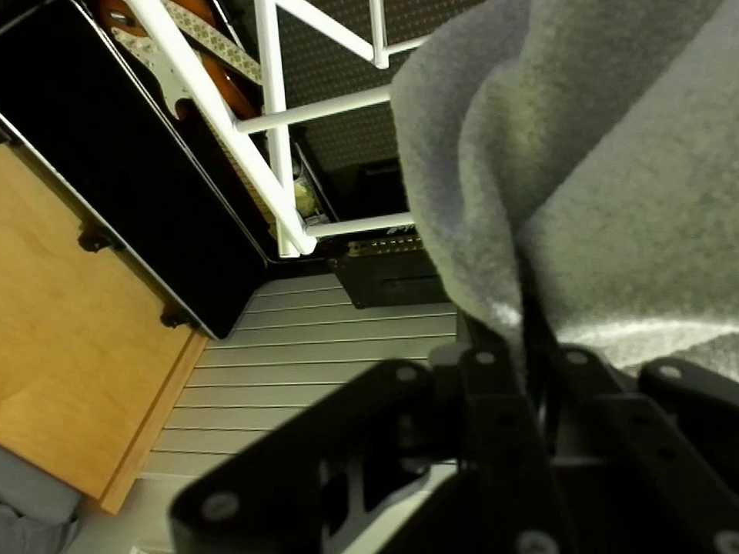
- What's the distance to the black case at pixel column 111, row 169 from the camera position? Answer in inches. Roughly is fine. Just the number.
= 62
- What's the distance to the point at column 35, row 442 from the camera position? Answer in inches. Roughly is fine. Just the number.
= 56
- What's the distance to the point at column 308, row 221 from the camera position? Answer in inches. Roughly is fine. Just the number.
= 74
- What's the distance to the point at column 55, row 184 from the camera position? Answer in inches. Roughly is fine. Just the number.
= 61
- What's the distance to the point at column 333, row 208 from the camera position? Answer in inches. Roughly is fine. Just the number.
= 71
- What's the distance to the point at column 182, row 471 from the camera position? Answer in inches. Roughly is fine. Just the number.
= 62
